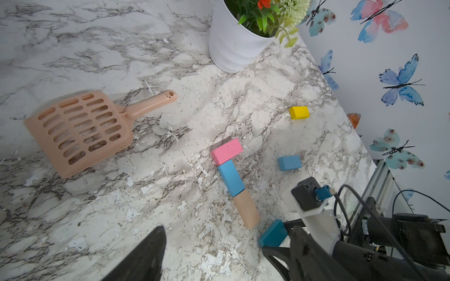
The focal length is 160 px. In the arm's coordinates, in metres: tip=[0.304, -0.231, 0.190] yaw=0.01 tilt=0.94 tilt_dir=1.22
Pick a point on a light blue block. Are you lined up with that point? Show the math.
Light blue block: at (231, 177)
Where the gripper would land if it went straight down: (177, 219)
Offset right in the picture ≈ 0.087 m
Offset up in the picture ≈ 0.066 m
Picture right, in the arm's axes = (cos(yaw), sin(yaw)) = (cos(0.01), sin(0.01)) = (1.000, 0.010)
Picture up, in the arm's axes = (-sin(yaw), cos(yaw)) = (-0.010, 1.000)
Move = offset right * picture right + offset up * picture up = 0.087 * (1.000, 0.010) + 0.066 * (-0.010, 1.000) = (0.086, 0.067) m
Goal = tip + move = (0.304, -0.231) + (0.086, 0.067) = (0.390, -0.164) m
Distance to move = sqrt(0.086^2 + 0.067^2) = 0.109 m
Lined up (within 0.02 m)? 0.109 >= 0.02, so no
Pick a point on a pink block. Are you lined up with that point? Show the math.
Pink block: at (226, 150)
Where the gripper would land if it went straight down: (177, 219)
Offset right in the picture ≈ 0.077 m
Offset up in the picture ≈ 0.111 m
Picture right, in the arm's axes = (cos(yaw), sin(yaw)) = (cos(0.01), sin(0.01)) = (1.000, 0.010)
Picture up, in the arm's axes = (-sin(yaw), cos(yaw)) = (-0.010, 1.000)
Move = offset right * picture right + offset up * picture up = 0.077 * (1.000, 0.010) + 0.111 * (-0.010, 1.000) = (0.076, 0.112) m
Goal = tip + move = (0.304, -0.231) + (0.076, 0.112) = (0.380, -0.119) m
Distance to move = sqrt(0.076^2 + 0.112^2) = 0.135 m
Lined up (within 0.02 m)? 0.135 >= 0.02, so no
